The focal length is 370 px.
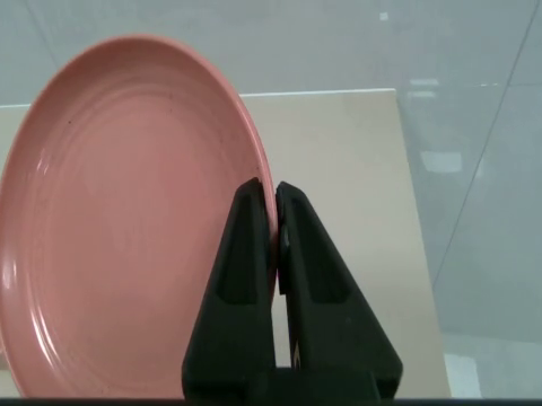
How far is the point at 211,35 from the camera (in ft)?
1.991

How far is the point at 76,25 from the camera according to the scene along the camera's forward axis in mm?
625

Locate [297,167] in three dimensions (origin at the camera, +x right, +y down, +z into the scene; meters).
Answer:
(0.028, -0.040, 0.421)

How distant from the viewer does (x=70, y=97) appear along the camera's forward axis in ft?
0.568

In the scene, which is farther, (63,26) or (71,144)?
(63,26)

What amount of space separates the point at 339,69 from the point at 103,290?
1.800 ft

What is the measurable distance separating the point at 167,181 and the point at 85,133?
5.8cm

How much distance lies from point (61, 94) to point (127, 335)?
0.118 meters

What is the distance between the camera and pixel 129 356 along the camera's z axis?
0.496 ft

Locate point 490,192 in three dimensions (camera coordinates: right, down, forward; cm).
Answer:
(42.2, -2.1, 74.3)

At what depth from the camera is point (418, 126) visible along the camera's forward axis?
2.198ft

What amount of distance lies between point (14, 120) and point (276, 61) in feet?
1.503

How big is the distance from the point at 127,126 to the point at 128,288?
0.075 meters

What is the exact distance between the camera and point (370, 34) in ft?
1.878

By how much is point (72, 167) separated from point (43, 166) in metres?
0.018

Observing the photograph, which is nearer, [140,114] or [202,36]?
[140,114]

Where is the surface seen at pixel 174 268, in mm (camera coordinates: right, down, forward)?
(-41, 28, 151)

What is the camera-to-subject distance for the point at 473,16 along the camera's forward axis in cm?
53.7

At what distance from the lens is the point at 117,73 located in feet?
0.545

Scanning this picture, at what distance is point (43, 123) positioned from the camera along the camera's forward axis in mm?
176
